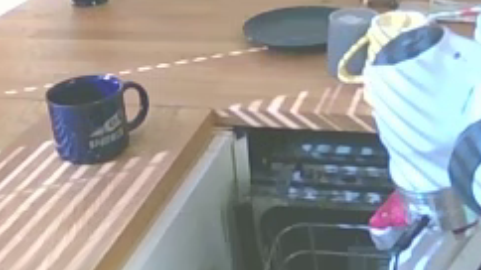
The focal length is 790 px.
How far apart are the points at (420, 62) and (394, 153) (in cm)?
9.9
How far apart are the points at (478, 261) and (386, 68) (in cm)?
23.6
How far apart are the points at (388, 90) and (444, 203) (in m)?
0.120
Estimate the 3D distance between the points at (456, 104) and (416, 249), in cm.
14.0
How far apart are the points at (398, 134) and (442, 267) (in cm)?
13.8
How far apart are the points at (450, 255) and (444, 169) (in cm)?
9.4
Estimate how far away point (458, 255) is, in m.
0.746
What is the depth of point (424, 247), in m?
0.716
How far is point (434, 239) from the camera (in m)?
0.722
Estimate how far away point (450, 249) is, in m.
0.733
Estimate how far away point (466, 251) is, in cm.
75.6
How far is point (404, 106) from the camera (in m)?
0.676
